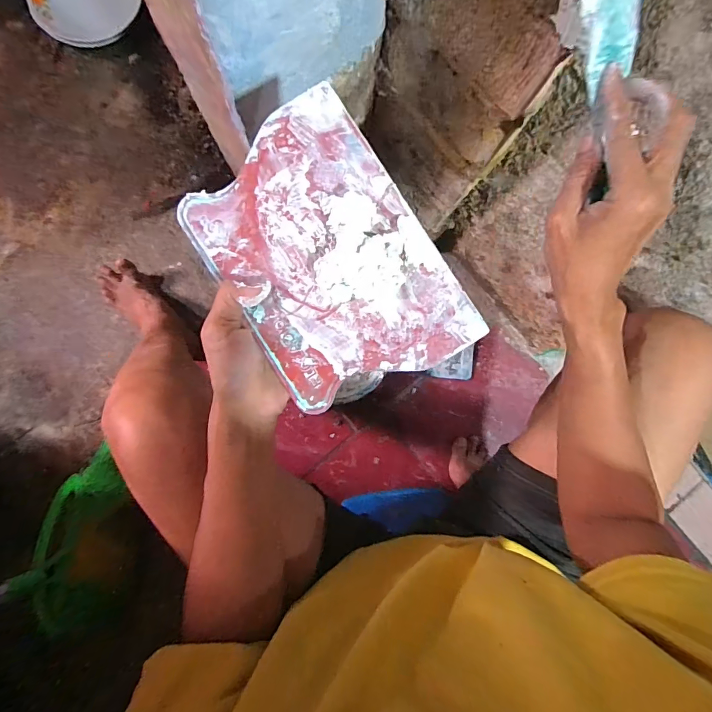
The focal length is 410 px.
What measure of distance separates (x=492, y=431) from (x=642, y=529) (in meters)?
0.424

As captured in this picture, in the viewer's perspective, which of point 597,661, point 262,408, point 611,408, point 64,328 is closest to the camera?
point 597,661

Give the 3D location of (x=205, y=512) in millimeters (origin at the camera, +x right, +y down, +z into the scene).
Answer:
(-117, 122, 318)

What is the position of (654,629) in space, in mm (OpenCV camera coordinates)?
(159, 146, 218)

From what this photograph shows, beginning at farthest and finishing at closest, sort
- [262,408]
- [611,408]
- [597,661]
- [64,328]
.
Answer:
1. [64,328]
2. [611,408]
3. [262,408]
4. [597,661]

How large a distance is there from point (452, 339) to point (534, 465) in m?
0.253

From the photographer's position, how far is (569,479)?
0.364 m

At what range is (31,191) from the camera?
2.609 feet

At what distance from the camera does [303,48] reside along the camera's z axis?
1.204ft

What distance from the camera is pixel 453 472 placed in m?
0.751

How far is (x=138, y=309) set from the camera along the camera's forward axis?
683mm

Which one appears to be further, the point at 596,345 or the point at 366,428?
the point at 366,428

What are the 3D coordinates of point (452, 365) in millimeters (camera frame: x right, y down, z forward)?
(178, 18, 754)

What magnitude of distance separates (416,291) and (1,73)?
1.110 metres

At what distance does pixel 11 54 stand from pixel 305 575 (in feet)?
3.840

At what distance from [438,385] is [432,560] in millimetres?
437

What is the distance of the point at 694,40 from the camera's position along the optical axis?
0.885ft

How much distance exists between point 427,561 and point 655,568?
17.1cm

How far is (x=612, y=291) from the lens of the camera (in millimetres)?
296

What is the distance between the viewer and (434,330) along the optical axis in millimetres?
288

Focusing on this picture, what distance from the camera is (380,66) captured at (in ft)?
1.542

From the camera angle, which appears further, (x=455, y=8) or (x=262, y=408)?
(x=455, y=8)

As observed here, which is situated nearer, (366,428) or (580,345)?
(580,345)
